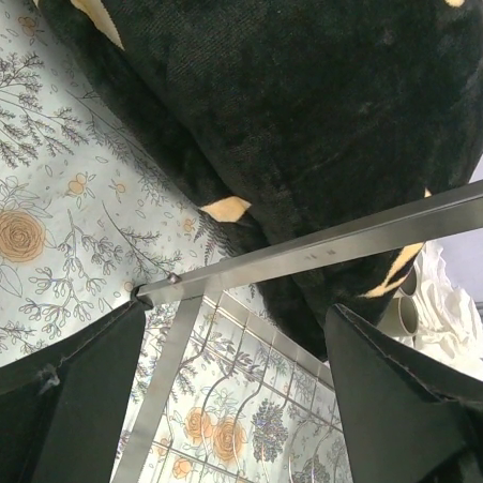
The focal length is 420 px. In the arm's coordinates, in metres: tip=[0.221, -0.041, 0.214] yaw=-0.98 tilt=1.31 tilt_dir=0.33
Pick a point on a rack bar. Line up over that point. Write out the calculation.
Rack bar: pixel (377, 230)
Going straight down, the gripper lands at: (27, 357)
Error right in the image ≈ 0.071 m
Error up in the image ≈ 0.047 m
Image right, in the arm's axes = (cos(yaw), sin(yaw)) = (cos(-0.98), sin(-0.98)) = (0.557, -0.830)
Image up, in the arm's axes = (-sin(yaw), cos(yaw)) = (0.830, 0.557)
Move = error right * image right + error up * image up = 0.071 * (0.557, -0.830) + 0.047 * (0.830, 0.557) = (0.079, -0.033) m
New position = tip + move = (0.221, -0.041) + (0.079, -0.033) = (0.300, -0.074) m
Length of the move = sqrt(0.079^2 + (-0.033)^2) = 0.086 m
Lined up already (within 0.02 m)? 0.086 >= 0.02, so no
